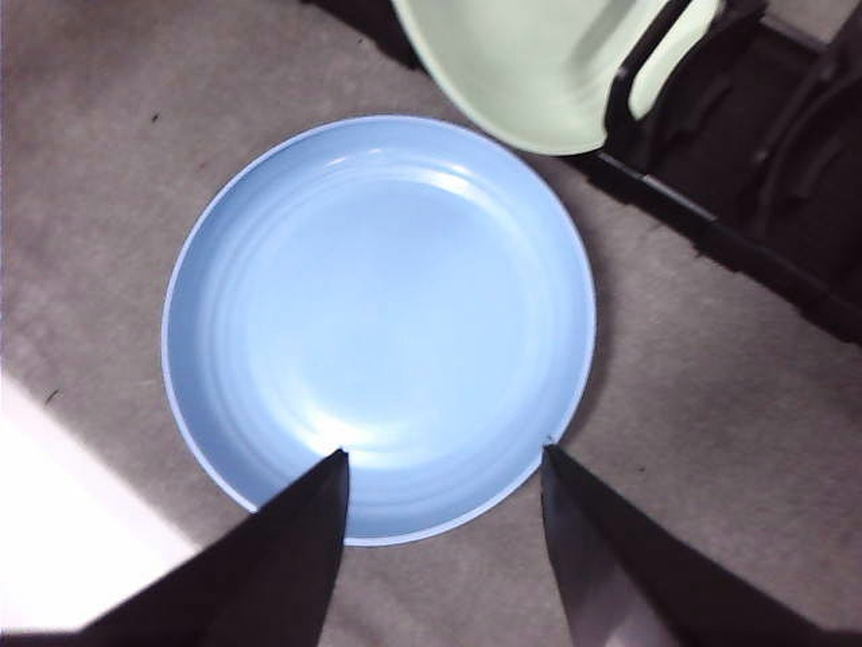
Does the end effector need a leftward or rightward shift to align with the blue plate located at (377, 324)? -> left
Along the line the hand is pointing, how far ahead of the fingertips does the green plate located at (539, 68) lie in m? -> 0.202 m
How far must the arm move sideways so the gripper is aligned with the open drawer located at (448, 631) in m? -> No open drawer in view, so I can't say.
